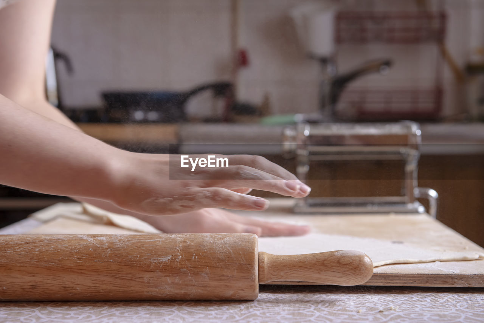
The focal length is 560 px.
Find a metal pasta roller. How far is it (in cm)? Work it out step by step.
Position in the image: (357, 150)
Edge pixels: (283, 144), (435, 192)
Size in the image = sqrt((435 - 283)^2 + (192 - 144)^2) = 159 px
Actual size: about 22.5 cm
Depth = focal length * actual size / size in the image = 560 * 22.5 / 159 = 79.2 cm
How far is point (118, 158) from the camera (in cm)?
59.8
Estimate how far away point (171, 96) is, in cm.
67.3
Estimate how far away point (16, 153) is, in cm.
56.8
